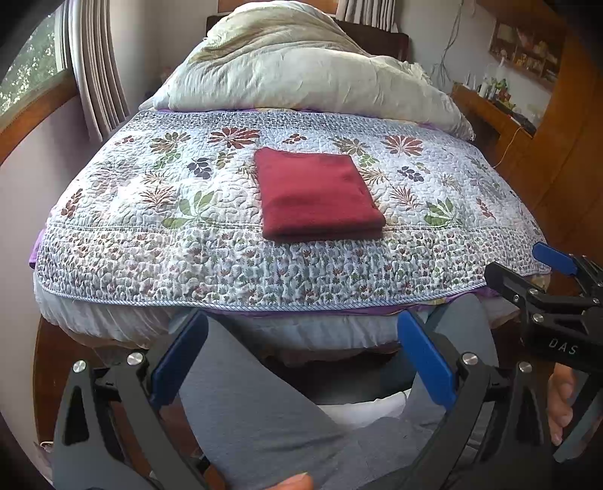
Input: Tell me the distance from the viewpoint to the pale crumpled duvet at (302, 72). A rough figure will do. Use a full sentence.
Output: The pale crumpled duvet at (302, 72) has a depth from the camera of 739 millimeters.
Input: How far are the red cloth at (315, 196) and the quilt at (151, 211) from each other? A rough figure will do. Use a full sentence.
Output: A straight line from the red cloth at (315, 196) to the quilt at (151, 211) would be 352 millimeters long.
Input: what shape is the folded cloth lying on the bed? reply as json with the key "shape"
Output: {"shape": "rectangular"}
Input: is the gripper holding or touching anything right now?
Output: no, the grippers look open and empty.
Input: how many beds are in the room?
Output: just one
